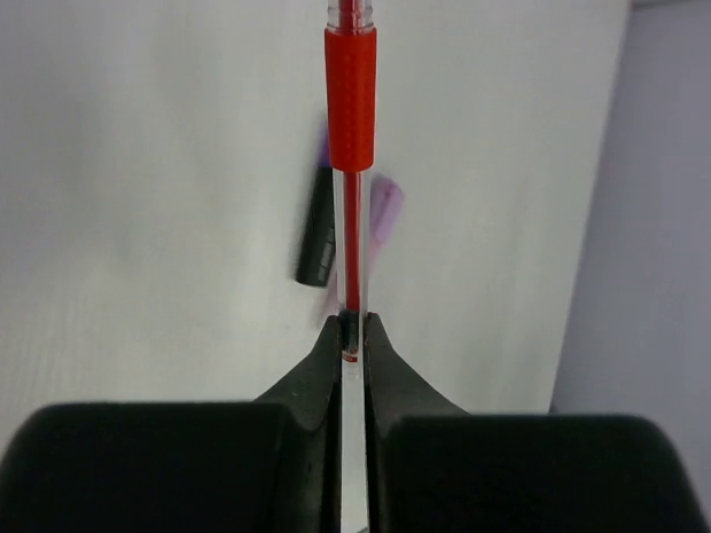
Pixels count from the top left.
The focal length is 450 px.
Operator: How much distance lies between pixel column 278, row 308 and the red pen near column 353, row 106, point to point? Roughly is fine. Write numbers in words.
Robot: Nineteen centimetres.
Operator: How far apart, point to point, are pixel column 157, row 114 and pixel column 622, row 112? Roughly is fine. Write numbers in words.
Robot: Eighty centimetres.
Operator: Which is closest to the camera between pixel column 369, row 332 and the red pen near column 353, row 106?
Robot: The red pen near column 353, row 106.
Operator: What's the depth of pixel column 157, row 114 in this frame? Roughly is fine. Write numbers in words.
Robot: Twenty centimetres.
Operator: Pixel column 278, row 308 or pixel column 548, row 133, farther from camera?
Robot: Pixel column 548, row 133.
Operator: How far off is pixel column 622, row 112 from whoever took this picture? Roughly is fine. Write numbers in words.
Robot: Seventy-six centimetres.
